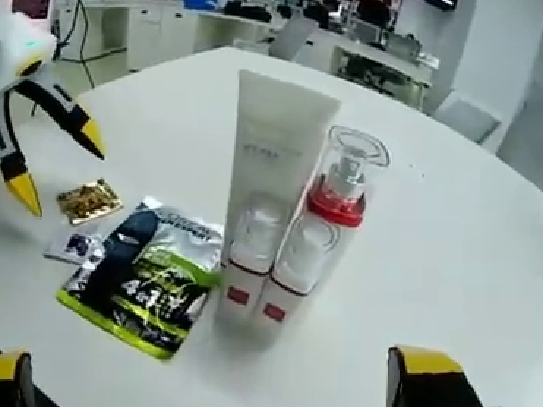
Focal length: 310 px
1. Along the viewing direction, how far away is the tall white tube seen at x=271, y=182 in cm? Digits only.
19.5
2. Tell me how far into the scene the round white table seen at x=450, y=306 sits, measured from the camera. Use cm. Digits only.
32.3
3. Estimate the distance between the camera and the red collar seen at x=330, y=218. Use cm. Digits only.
18.7
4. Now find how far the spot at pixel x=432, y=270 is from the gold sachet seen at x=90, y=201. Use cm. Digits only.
43.6
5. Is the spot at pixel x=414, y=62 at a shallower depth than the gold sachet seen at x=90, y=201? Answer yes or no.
No
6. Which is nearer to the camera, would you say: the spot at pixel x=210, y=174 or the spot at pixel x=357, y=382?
spot at pixel x=357, y=382
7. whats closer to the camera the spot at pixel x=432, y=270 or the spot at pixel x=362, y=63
spot at pixel x=432, y=270
